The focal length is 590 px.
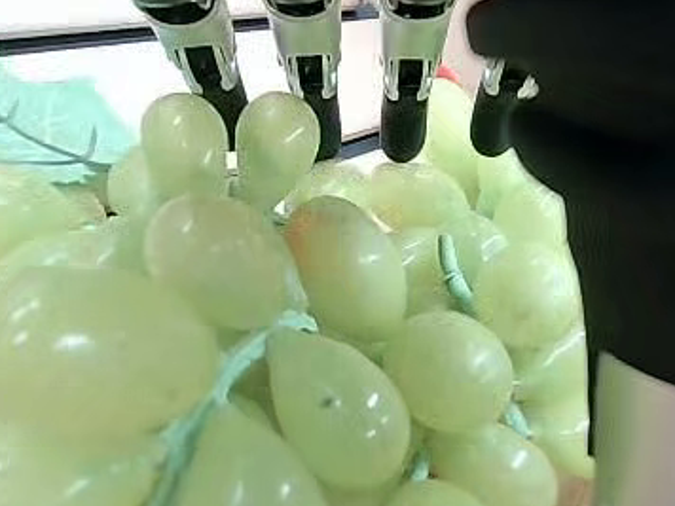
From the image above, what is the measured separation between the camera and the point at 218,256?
106mm

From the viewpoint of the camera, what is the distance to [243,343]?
11.0 centimetres

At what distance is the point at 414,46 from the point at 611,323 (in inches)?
3.28

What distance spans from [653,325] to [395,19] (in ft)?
0.29

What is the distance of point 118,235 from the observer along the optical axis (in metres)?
0.12

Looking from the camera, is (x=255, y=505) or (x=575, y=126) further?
(x=255, y=505)

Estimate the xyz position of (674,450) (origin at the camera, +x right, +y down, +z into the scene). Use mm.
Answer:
(39, 23, 64)

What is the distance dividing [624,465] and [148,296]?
7.7cm

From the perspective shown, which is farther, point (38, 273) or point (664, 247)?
point (38, 273)

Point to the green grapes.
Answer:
(285, 412)

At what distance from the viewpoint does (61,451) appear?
0.09m

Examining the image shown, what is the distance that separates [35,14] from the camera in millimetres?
222

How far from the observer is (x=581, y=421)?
0.14 meters

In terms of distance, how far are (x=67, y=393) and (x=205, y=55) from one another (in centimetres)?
7.3

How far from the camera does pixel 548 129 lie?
0.06 metres

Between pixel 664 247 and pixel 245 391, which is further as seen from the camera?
pixel 245 391

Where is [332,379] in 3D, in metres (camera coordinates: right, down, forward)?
(-0.001, 0.023, 0.106)

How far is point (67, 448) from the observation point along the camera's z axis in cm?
9.4
